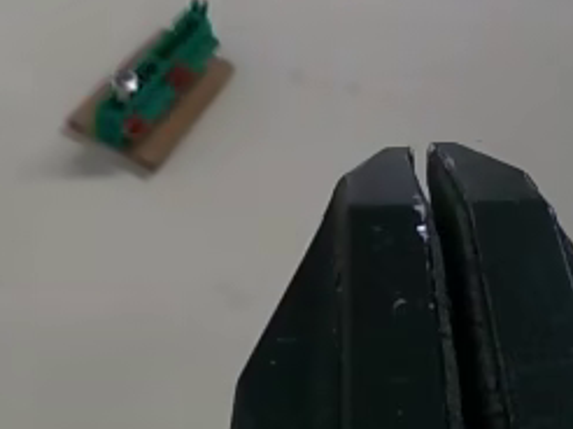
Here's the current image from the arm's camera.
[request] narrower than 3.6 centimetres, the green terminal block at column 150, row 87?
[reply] Yes
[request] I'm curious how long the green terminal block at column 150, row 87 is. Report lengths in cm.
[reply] 4.3 centimetres
